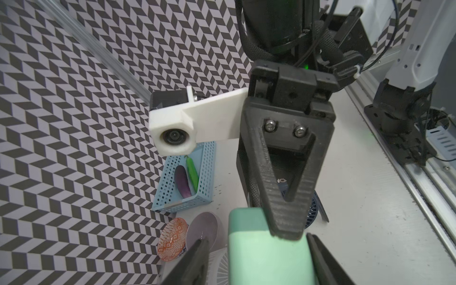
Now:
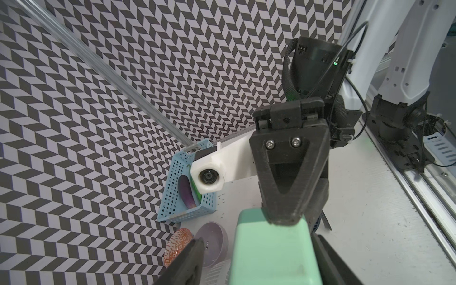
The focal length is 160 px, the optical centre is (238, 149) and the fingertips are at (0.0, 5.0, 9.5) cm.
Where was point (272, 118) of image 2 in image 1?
[278, 86]
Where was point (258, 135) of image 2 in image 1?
[255, 105]
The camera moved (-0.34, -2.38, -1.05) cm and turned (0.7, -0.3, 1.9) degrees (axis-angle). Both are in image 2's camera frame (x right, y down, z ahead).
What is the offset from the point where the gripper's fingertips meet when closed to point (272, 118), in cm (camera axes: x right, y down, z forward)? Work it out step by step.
Match in image 1: (278, 86)
Lens distortion: small
With the camera's turn undone = (278, 86) rotated by (-0.7, 0.3, -1.9) degrees = (277, 87)
Shift in y = 87 - 118 = -31 px
Pixels from centre = 87 - 149 = -62 px
Depth = (focal length × move down - pixels from centre × move ahead) / shift = (160 × (-2.38) - (-62) × (-1.05)) / (-31) = (-380.8 - 65.1) / (-31) = -445.9 / (-31) = 14.4 cm
Right of the camera = (x - centre x) × depth / focal length = (272 - 238) × 14.4 / 160 = 3.1 cm
Down from the camera = (y - centre y) × depth / focal length = (118 - 149) × 14.4 / 160 = -2.8 cm
From the fingertips = (right, down, depth) - fingertips = (3.1, -2.8, 14.4) - (0.0, 5.0, 9.5) = (3.1, -7.8, 4.9) cm
Between the fingers? no
